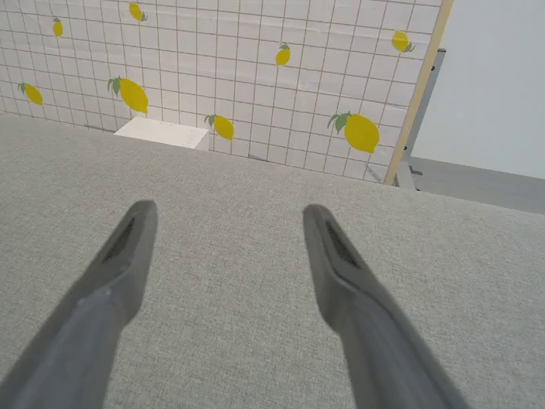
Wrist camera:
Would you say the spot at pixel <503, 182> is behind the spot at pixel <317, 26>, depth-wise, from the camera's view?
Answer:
Yep
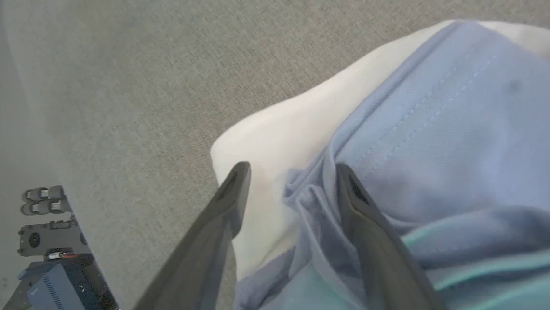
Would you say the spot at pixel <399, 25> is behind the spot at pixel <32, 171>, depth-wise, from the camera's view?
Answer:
Nope
